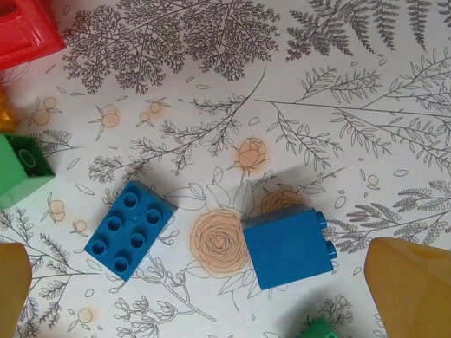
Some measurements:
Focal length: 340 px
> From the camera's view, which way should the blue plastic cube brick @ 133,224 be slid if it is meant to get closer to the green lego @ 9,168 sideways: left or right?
left
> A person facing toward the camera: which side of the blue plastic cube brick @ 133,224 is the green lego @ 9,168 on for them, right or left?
right
